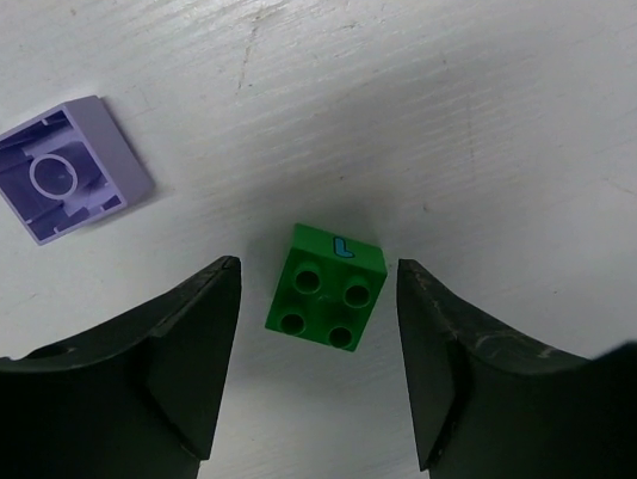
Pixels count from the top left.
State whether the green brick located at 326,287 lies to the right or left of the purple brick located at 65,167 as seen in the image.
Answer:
Right
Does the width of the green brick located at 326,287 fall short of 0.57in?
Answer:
No
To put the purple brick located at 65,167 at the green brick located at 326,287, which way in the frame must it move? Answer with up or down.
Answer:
Down
